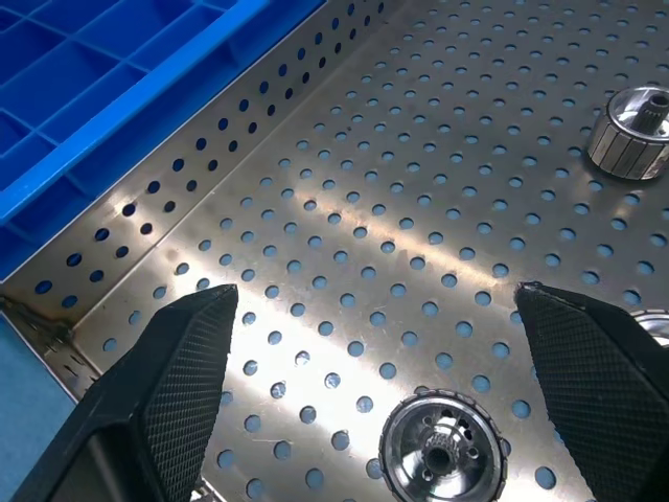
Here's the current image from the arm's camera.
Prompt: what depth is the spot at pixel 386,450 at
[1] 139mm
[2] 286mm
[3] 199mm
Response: [1]

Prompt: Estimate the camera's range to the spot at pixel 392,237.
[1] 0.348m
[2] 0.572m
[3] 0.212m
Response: [3]

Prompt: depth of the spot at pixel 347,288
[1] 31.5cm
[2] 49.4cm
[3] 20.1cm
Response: [3]

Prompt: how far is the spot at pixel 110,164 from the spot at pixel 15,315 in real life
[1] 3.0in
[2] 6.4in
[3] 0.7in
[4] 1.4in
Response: [1]

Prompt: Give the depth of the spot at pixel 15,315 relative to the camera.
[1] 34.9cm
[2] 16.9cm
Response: [2]

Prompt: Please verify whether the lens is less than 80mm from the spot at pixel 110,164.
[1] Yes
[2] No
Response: [2]

